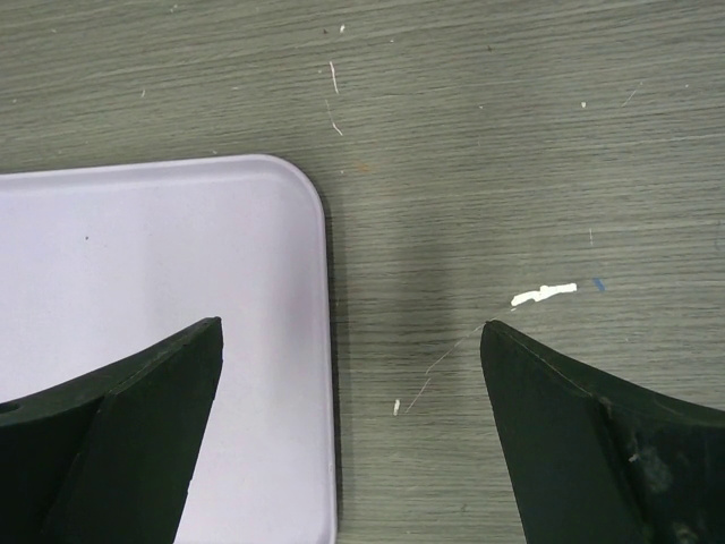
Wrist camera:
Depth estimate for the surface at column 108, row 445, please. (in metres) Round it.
Somewhere near 0.08 metres.

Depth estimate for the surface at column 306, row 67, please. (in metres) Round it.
Somewhere near 0.23 metres.

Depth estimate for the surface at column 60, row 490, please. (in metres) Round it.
Somewhere near 0.07 metres.

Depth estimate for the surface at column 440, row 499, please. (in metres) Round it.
Somewhere near 0.22 metres.

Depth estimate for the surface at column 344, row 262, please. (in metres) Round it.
Somewhere near 0.23 metres.

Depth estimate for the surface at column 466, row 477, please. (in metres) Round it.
Somewhere near 0.22 metres.

